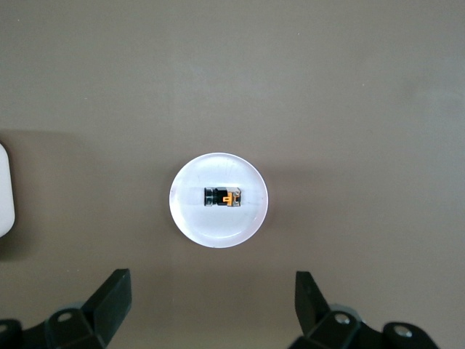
**If we only count the gripper's forward direction, how far is the switch @ (x=223, y=197) from the fingertips? A rough figure will do.**
38 cm ahead.

**Does the direction the gripper faces take it within 4.8 cm of the switch @ (x=223, y=197)? Answer yes or no.**
Yes

